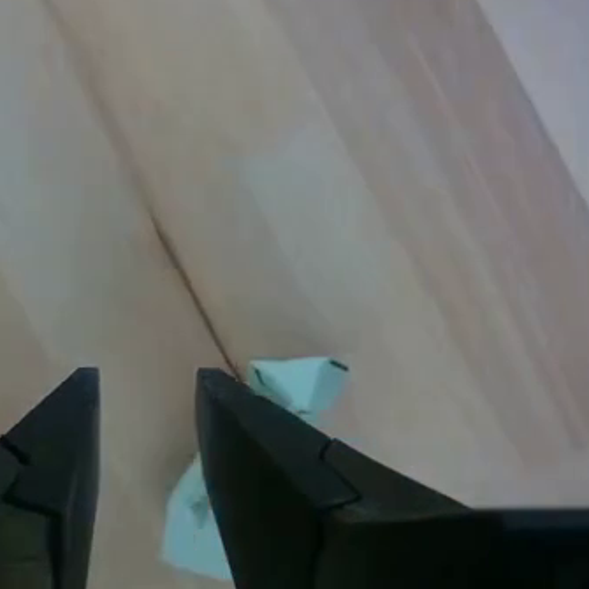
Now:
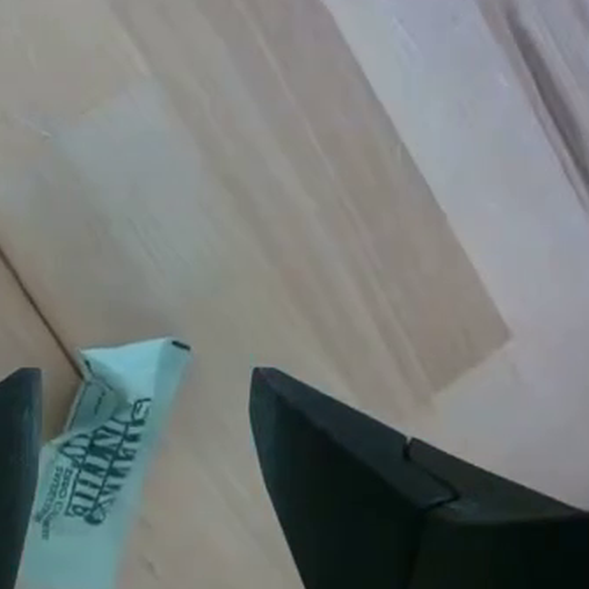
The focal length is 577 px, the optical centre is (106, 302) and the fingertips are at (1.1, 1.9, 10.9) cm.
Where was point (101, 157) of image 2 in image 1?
[276, 188]
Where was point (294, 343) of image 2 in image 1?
[449, 377]
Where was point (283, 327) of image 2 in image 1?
[439, 361]
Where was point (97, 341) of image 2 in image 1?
[263, 354]
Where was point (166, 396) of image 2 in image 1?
[322, 410]
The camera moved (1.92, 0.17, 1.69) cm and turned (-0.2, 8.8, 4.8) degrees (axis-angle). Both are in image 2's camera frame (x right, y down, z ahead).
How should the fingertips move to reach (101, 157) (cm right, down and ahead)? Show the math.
Match in image 1: (276, 188)
Lens distortion: small
Without the rotation = (276, 188) rotated by (0.2, -8.8, -4.8) degrees = (174, 180)
Shift in x = 174 - 101 = 73 px
Pixels from centre = 174 - 106 = 68 px
Depth = (focal length × move right - pixels from centre × move ahead) / shift = (577 × 1.92 - 68 × 1.69) / 73 = (1107.84 - 114.92) / 73 = 992.92 / 73 = 13.6 cm
Right of the camera = (x - centre x) × depth / focal length = (101 - 106) × 13.6 / 577 = -0.1 cm
Down from the camera = (y - centre y) × depth / focal length = (157 - 302) × 13.6 / 577 = -3.4 cm
Offset = (right, down, depth) - fingertips = (-0.1, -3.4, 13.6) - (1.1, 1.9, 10.9) = (-1.2, -5.3, 2.7) cm
Between the fingers? no
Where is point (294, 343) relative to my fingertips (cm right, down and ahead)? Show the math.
Match in image 1: (449, 377)
Lens distortion: small
Without the rotation = (449, 377) rotated by (0.2, -8.8, -4.8) degrees = (343, 346)
Shift in x = 343 - 294 = 49 px
Pixels from centre = 343 - 106 = 237 px
Depth = (focal length × move right - pixels from centre × move ahead) / shift = (577 × 1.92 - 237 × 1.69) / 49 = (1107.84 - 400.53) / 49 = 707.31 / 49 = 14.4 cm
Right of the camera = (x - centre x) × depth / focal length = (294 - 106) × 14.4 / 577 = 4.7 cm
Down from the camera = (y - centre y) × depth / focal length = (343 - 302) × 14.4 / 577 = 1.0 cm
Offset = (right, down, depth) - fingertips = (4.7, 1.0, 14.4) - (1.1, 1.9, 10.9) = (3.6, -0.9, 3.5) cm
Between the fingers? no
